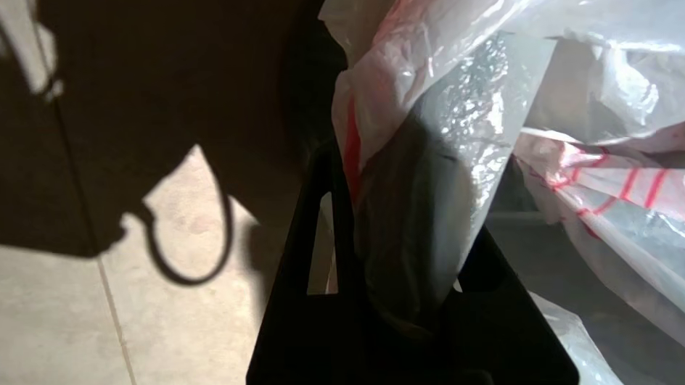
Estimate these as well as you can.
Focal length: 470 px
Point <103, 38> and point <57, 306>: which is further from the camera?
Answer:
point <57, 306>
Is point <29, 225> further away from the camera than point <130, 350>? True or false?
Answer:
false
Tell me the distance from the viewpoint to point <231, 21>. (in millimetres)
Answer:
304
